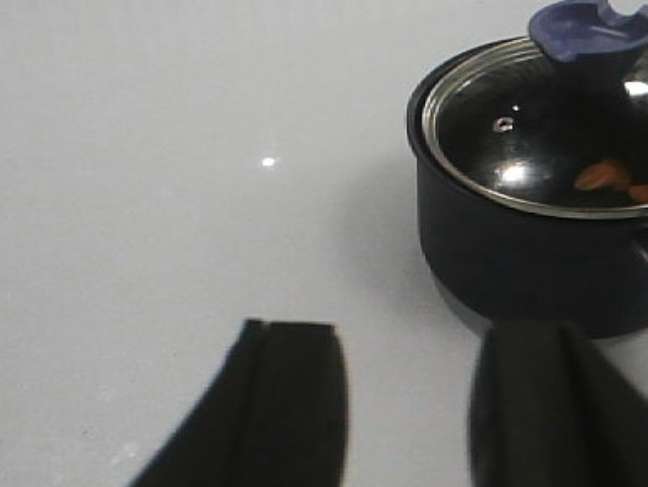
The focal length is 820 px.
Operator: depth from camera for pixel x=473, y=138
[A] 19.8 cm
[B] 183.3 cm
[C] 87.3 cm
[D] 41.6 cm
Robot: D
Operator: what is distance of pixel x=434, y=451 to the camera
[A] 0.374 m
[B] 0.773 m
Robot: A
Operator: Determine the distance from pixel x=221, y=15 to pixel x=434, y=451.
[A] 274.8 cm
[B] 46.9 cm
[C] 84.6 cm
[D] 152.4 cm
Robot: B
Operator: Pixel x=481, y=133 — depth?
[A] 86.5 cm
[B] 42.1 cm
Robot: B
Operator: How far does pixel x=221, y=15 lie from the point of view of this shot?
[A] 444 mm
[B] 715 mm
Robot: B
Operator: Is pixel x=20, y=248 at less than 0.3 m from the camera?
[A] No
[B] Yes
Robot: A
